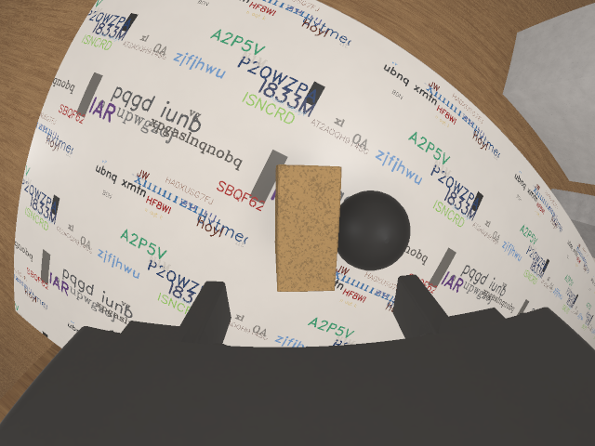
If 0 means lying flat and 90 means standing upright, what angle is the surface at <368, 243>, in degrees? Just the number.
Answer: 23
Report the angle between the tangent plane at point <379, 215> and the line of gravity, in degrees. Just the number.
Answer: 55
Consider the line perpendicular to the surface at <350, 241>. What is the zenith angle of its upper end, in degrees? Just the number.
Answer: 49
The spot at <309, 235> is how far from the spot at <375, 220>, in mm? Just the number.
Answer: 67
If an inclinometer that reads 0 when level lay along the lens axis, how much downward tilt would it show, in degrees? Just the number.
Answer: 77
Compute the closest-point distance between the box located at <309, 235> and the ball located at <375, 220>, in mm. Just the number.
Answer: 13
